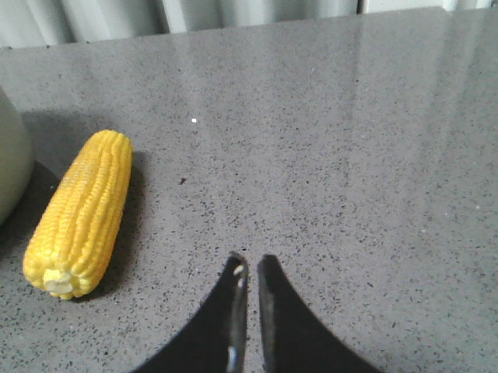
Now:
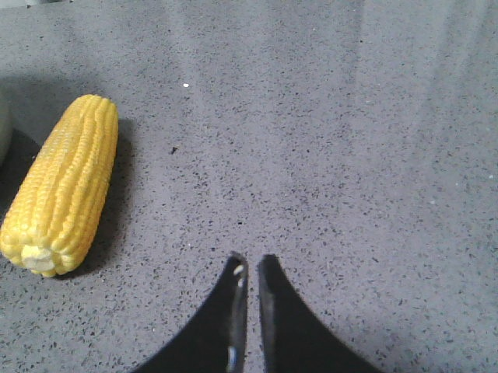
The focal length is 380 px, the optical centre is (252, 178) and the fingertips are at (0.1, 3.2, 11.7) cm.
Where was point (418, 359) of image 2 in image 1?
out of view
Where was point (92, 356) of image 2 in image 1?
out of view
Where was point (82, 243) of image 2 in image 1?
[98, 268]
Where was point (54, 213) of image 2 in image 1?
[74, 239]
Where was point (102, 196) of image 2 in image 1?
[117, 224]
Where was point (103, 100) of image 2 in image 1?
[119, 135]
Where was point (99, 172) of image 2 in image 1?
[114, 201]
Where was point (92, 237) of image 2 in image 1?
[107, 262]
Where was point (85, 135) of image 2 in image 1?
[103, 168]
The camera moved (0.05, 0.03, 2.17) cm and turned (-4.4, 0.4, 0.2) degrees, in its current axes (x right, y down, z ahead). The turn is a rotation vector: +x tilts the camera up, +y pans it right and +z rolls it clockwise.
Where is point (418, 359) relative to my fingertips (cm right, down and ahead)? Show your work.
In image 1: out of view, so can't triangulate
Depth ~ 19.0 cm
Right of the camera = (x - centre x) * depth / focal length = (418 - 252) * 19.0 / 380 = 8.3 cm
Down from the camera = (y - centre y) * depth / focal length = (359 - 178) * 19.0 / 380 = 9.1 cm
Offset = (right, down, depth) - fingertips = (8.3, 9.1, 19.0) - (0.1, 3.2, 11.7) = (8.2, 5.9, 7.3) cm
If I closed now, would that point be between the fingertips? no
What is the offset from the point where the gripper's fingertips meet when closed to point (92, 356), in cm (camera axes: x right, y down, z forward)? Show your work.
In image 1: out of view, so can't triangulate
Depth ~ 20.2 cm
Right of the camera = (x - centre x) * depth / focal length = (92 - 252) * 20.2 / 380 = -8.5 cm
Down from the camera = (y - centre y) * depth / focal length = (356 - 178) * 20.2 / 380 = 9.5 cm
Offset = (right, down, depth) - fingertips = (-8.5, 9.5, 20.2) - (0.1, 3.2, 11.7) = (-8.6, 6.3, 8.5) cm
If I closed now, would that point be between the fingertips? no
